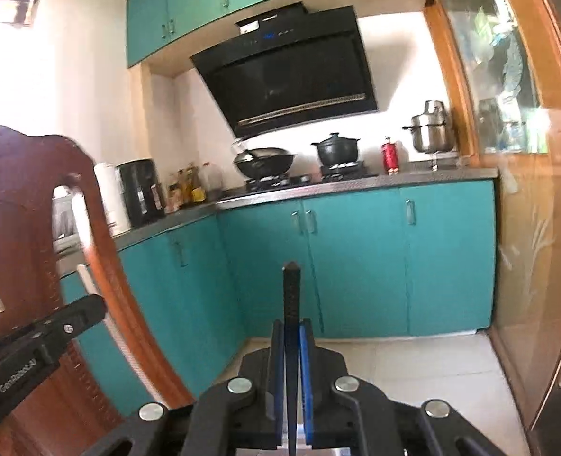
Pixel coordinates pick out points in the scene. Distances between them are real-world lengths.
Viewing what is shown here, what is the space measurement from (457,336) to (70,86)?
7.561 feet

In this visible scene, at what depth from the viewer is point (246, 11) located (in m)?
1.220

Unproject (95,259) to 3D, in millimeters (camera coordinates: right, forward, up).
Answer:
(-245, 329, -35)

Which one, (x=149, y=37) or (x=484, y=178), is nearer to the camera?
(x=484, y=178)

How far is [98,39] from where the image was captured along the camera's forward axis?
1.197 meters

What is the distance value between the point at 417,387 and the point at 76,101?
2.055 m

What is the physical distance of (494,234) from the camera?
98.5 centimetres

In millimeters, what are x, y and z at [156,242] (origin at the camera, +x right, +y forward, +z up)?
(-457, 1002, -46)

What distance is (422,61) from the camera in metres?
1.340

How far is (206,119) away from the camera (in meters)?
1.840

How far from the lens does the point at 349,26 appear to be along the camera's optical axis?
112.4 centimetres

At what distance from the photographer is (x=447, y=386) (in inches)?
34.83

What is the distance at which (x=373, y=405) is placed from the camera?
6.2cm

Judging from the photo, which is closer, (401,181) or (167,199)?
(401,181)

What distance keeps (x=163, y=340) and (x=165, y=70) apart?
67.29 inches

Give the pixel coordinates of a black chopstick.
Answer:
(291, 291)

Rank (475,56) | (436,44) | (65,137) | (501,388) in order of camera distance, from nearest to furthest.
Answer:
(65,137) < (501,388) < (475,56) < (436,44)

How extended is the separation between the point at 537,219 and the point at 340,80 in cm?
115.5

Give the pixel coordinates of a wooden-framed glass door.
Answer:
[530,182]
